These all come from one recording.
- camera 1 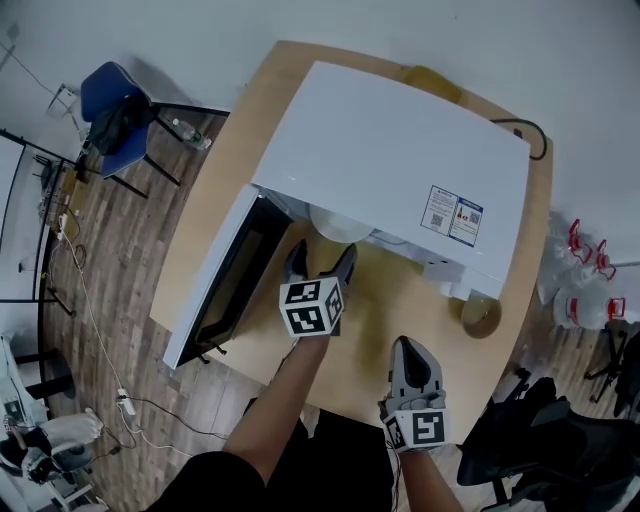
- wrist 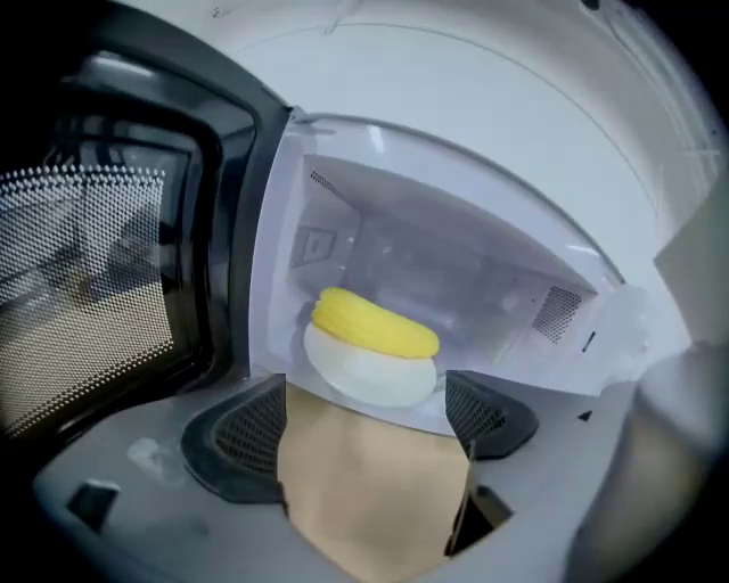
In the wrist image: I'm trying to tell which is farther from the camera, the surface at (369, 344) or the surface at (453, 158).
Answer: The surface at (369, 344)
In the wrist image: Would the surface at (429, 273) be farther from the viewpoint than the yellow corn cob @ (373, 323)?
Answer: Yes
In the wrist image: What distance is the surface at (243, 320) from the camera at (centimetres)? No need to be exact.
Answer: 11 cm
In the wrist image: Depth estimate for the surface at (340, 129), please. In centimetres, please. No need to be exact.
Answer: 8 cm
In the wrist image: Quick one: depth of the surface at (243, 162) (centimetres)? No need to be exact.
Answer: 7 cm
